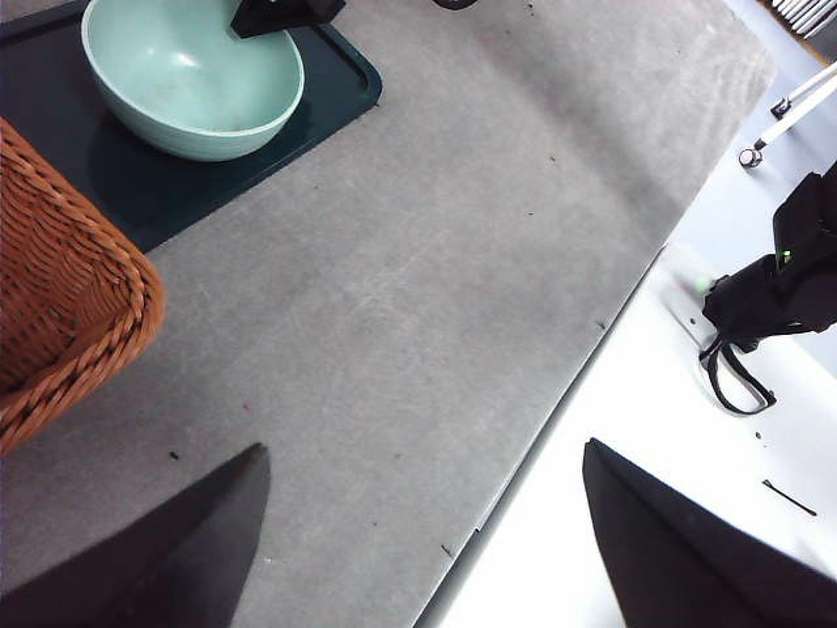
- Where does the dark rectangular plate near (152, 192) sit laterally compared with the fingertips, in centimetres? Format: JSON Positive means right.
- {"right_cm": -16.5}
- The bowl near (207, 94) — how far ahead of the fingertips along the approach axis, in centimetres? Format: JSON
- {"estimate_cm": 32.2}
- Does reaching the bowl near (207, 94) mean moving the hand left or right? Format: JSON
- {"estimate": "left"}
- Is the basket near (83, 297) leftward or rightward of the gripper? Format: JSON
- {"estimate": "left"}
